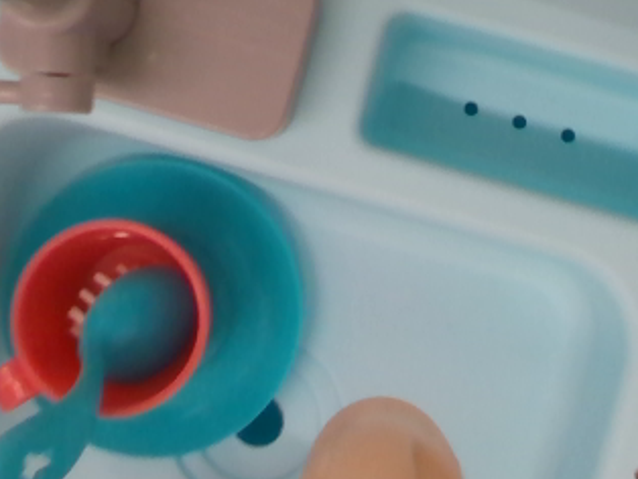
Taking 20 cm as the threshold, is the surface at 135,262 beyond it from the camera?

yes

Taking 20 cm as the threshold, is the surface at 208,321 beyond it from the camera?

yes

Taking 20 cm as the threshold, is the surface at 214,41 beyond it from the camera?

yes

